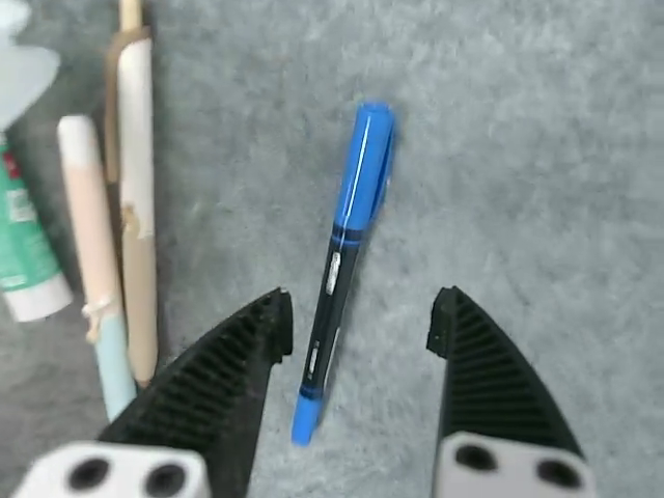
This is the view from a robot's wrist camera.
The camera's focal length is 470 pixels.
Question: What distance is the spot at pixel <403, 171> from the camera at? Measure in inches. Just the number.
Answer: 6.5

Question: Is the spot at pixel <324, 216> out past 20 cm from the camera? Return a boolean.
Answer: false

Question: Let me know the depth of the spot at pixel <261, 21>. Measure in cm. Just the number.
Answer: 14.9

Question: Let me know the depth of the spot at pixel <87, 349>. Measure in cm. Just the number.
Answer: 19.0

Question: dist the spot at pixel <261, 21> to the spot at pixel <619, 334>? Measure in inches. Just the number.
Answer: 6.9

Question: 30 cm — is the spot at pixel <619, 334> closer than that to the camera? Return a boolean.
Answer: true

